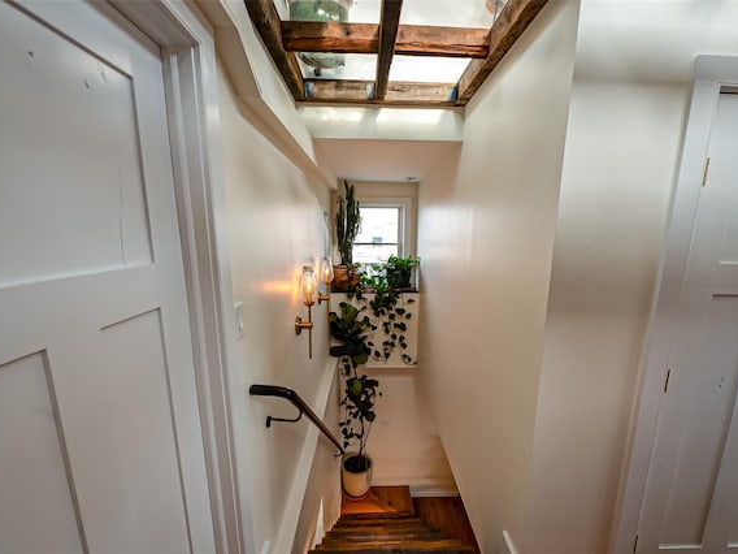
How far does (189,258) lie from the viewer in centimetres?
74

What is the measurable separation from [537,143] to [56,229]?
141 centimetres

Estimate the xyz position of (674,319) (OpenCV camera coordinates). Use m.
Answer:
(1.14, 0.16, 1.10)

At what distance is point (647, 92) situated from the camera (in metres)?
0.98

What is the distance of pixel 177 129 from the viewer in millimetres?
696

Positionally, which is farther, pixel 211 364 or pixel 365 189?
pixel 365 189

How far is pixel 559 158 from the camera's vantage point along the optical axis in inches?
39.0

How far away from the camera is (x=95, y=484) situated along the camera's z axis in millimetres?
500

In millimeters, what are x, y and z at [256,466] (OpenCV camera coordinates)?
(-453, 752, 1089)

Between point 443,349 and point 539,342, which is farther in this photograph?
point 443,349

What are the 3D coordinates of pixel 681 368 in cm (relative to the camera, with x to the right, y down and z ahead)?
(122, 36, 115)

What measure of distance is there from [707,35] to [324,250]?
2.67m

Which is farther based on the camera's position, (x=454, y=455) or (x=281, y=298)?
(x=454, y=455)

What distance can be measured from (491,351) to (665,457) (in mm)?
742

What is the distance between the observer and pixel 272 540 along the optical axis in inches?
49.6

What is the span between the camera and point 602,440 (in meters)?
1.19

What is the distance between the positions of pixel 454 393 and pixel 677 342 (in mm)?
1334

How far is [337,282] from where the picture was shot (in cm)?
325

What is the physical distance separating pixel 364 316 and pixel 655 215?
2.59m

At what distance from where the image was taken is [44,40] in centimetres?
42

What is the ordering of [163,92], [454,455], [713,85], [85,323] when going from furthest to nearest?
1. [454,455]
2. [713,85]
3. [163,92]
4. [85,323]

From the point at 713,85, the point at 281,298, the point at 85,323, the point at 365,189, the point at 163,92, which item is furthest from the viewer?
the point at 365,189

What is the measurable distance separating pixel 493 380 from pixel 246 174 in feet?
4.95
